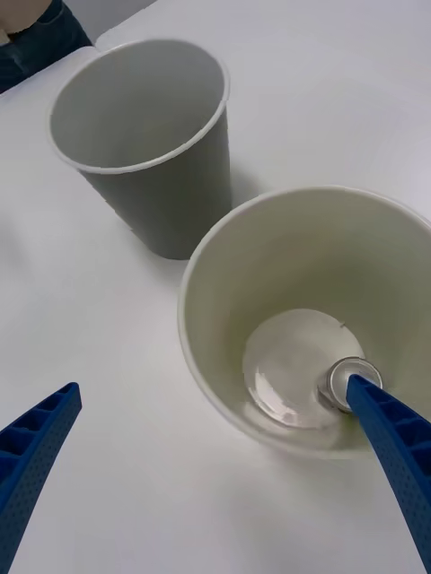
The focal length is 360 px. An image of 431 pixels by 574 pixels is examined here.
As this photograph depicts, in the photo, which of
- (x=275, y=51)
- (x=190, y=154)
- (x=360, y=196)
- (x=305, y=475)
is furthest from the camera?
(x=275, y=51)

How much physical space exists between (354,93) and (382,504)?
0.65 m

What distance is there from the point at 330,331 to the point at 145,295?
270mm

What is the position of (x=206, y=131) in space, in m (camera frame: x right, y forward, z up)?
(-0.006, 0.347, 0.157)

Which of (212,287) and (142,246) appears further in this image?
(142,246)

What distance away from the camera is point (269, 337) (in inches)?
18.76

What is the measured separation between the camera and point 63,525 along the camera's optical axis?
0.42 meters

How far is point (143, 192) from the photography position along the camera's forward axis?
379 millimetres

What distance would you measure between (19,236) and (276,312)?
0.47 metres

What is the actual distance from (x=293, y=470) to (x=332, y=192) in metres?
0.32

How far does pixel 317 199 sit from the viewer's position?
303 mm

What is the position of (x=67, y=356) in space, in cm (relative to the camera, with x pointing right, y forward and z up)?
(-20.9, 51.1, -9.7)

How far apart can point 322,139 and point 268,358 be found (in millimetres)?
395

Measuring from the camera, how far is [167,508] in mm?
412

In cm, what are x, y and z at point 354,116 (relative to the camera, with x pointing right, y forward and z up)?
(25.1, 61.6, 30.7)

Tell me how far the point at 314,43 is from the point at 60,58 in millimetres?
599

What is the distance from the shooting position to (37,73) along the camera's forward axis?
830 millimetres

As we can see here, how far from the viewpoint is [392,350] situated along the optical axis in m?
0.38

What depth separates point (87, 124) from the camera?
1.412 ft

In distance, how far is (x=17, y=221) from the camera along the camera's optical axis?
63.7cm

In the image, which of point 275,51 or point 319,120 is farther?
point 275,51

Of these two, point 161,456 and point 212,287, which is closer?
point 212,287

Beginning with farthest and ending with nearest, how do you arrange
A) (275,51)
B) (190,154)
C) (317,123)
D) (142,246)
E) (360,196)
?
(275,51)
(317,123)
(142,246)
(190,154)
(360,196)
